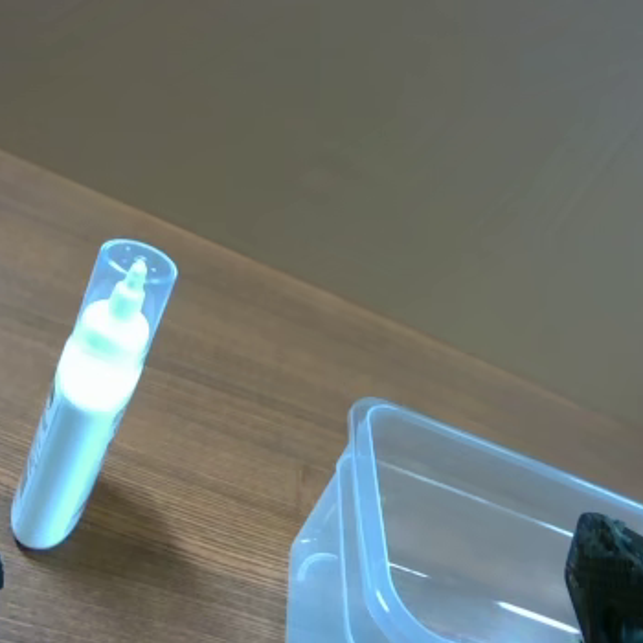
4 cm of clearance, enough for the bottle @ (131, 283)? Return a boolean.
true

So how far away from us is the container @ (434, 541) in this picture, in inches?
about 12.3 in

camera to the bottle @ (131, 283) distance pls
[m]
about 0.221 m

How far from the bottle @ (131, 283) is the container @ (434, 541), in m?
about 0.208 m

